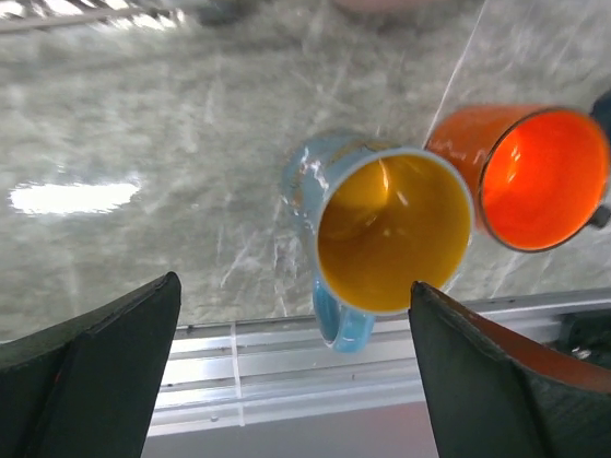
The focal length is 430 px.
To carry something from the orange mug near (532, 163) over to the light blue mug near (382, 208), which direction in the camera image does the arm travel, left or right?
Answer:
Left.
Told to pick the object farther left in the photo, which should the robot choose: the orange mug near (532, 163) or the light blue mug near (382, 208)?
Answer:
The light blue mug.
